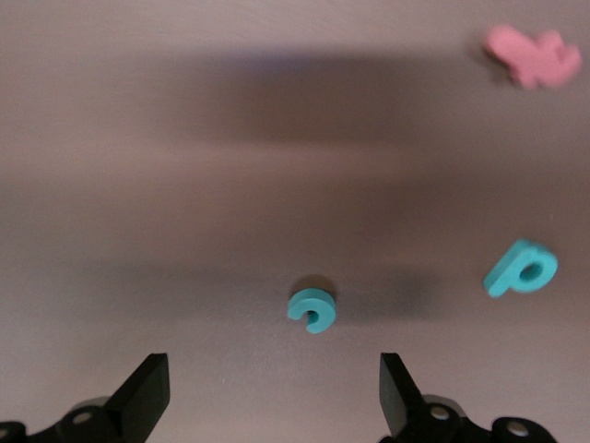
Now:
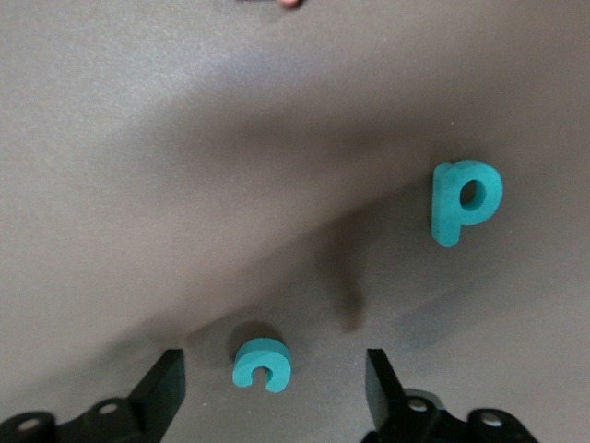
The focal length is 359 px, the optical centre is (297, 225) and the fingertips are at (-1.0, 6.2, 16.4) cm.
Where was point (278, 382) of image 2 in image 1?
[319, 326]
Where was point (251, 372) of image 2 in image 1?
[303, 311]
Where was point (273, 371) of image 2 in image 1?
[319, 317]
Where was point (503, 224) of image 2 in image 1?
[542, 299]
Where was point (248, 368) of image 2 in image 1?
[302, 308]
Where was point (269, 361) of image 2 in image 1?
[321, 309]
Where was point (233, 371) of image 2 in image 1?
[290, 305]
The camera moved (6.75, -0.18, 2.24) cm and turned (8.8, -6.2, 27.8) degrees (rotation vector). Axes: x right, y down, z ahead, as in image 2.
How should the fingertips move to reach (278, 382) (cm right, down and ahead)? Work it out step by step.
Same point in image 1: (319, 326)
Lens distortion: small
Corrected for the turn = (319, 326) rotated by (-8.8, 6.2, -27.8) degrees = (421, 355)
Parallax in x = 421 - 278 = 143 px
Pixels from centre = 421 - 297 = 124 px
Depth = (focal length * move right - pixels from centre * move ahead) / parallax = (359 * 6.75 - 124 * 2.24) / 143 = (2423.25 - 277.76) / 143 = 2145.49 / 143 = 15.0 cm
Right of the camera = (x - centre x) * depth / focal length = (278 - 297) * 15.0 / 359 = -0.8 cm
Down from the camera = (y - centre y) * depth / focal length = (382 - 225) * 15.0 / 359 = 6.6 cm
From the fingertips = (right, down, depth) - fingertips = (-0.8, 6.6, 15.0) - (-1.0, 6.2, 16.4) = (0.2, 0.4, -1.4) cm
Between the fingers? yes
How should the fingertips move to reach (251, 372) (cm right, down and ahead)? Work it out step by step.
Same point in image 1: (303, 311)
Lens distortion: small
Corrected for the turn = (303, 311) rotated by (-8.8, 6.2, -27.8) degrees = (398, 348)
Parallax in x = 398 - 251 = 147 px
Pixels from centre = 398 - 297 = 101 px
Depth = (focal length * move right - pixels from centre * move ahead) / parallax = (359 * 6.75 - 101 * 2.24) / 147 = (2423.25 - 226.24) / 147 = 2197.01 / 147 = 14.9 cm
Right of the camera = (x - centre x) * depth / focal length = (251 - 297) * 14.9 / 359 = -1.9 cm
Down from the camera = (y - centre y) * depth / focal length = (372 - 225) * 14.9 / 359 = 6.1 cm
From the fingertips = (right, down, depth) - fingertips = (-1.9, 6.1, 14.9) - (-1.0, 6.2, 16.4) = (-0.9, -0.1, -1.5) cm
Between the fingers? yes
